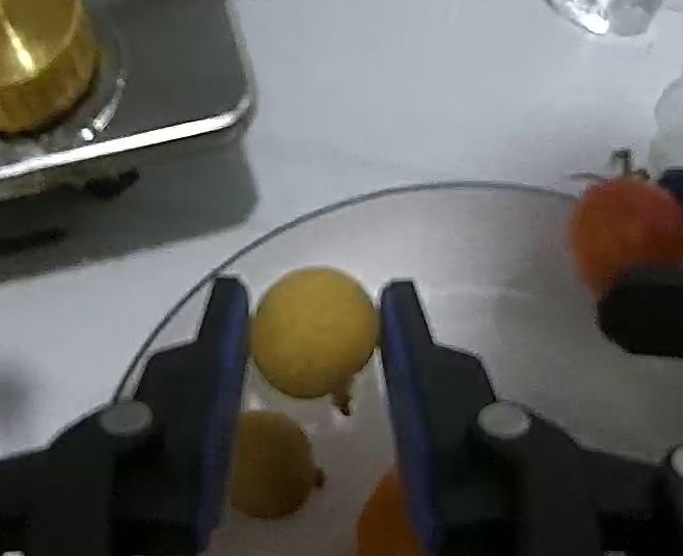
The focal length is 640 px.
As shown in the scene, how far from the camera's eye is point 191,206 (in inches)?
8.35

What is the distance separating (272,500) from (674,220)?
10.1 cm

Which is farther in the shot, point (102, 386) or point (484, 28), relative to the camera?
point (484, 28)

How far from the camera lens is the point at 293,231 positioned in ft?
0.546

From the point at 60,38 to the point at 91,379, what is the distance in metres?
0.098

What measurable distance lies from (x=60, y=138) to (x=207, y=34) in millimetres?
48

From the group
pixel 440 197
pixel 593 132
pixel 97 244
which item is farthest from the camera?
pixel 593 132

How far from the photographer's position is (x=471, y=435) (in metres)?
0.082

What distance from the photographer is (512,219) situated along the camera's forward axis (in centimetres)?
17.4

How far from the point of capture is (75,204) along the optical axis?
20.9 cm

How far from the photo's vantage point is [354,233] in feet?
0.561

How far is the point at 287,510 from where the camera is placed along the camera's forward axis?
0.445ft

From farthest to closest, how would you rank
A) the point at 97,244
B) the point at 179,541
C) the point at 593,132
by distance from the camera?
the point at 593,132, the point at 97,244, the point at 179,541

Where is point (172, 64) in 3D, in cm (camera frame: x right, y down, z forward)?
(-4.3, -5.3, 15.0)

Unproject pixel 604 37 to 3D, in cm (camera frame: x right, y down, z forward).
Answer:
(13.0, -11.0, 27.4)

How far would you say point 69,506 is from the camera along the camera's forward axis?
0.215 ft

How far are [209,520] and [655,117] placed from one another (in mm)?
240

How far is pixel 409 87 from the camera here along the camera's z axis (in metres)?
0.250

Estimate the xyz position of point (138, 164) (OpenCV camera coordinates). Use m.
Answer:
(-0.049, -0.026, 0.147)

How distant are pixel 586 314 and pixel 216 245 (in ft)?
0.383

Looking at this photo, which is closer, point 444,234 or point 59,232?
point 444,234

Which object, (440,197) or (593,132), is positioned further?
(593,132)

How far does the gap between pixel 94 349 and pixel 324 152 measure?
0.107 meters
